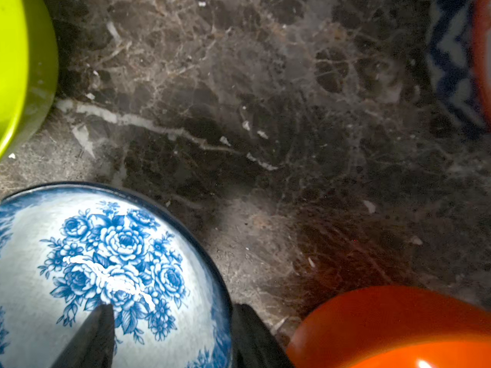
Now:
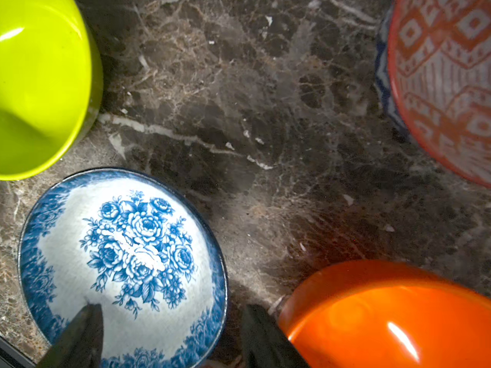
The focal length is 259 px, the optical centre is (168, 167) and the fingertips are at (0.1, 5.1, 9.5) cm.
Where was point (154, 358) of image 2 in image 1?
out of view
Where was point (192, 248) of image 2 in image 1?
[182, 269]
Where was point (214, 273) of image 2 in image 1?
[213, 307]
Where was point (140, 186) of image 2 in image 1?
[112, 199]
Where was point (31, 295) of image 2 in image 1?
out of view
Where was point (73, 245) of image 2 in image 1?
[30, 274]
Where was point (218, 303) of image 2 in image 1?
[221, 347]
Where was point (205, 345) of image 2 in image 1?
out of view
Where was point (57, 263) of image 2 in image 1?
[9, 301]
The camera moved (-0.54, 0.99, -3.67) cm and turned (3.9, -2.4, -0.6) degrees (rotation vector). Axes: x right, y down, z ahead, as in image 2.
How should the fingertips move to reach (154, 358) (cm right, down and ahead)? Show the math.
Match in image 1: out of view, so can't triangulate
Estimated depth: about 15.4 cm
Right of the camera: about -0.8 cm
Down from the camera: about 10.6 cm
From the fingertips = (right, down, depth) - fingertips = (-0.8, 10.6, 15.4) - (0.1, 5.1, 9.5) = (-0.9, 5.5, 5.9) cm
Is that point where the fingertips would close? no
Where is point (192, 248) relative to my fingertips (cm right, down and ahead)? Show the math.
Match in image 1: (182, 269)
Lens distortion: small
Corrected for the turn = (182, 269) rotated by (-3.9, 2.4, 0.6) degrees = (192, 291)
Parallax in y = 291 - 248 = 43 px
Pixels from centre = 291 - 167 = 124 px
Depth = (focal length * move down - pixels from centre * move ahead) / parallax = (259 * 0.99 - 124 * (-3.67)) / 43 = (256.41 - (-455.08)) / 43 = 711.49 / 43 = 16.5 cm
Right of the camera: about 1.5 cm
Down from the camera: about 4.8 cm
From the fingertips = (right, down, depth) - fingertips = (1.5, 4.8, 16.5) - (0.1, 5.1, 9.5) = (1.4, -0.3, 7.0) cm
Is that point where the fingertips would close? no
